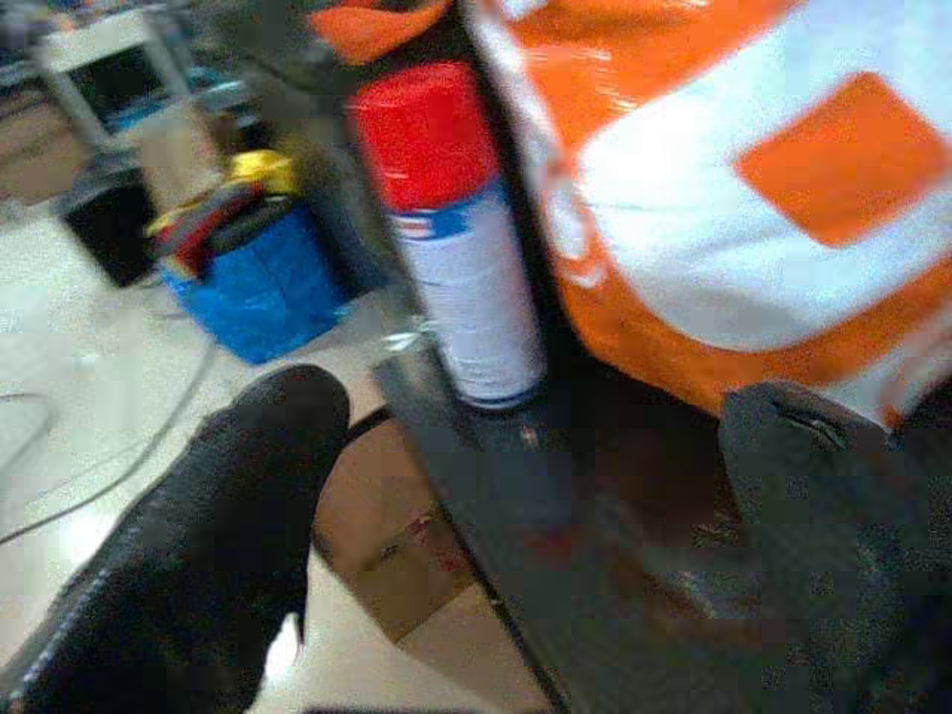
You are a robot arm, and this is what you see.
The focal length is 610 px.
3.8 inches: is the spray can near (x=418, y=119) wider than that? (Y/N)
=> N
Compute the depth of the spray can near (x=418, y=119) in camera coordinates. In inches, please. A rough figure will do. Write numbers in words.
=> Eleven inches
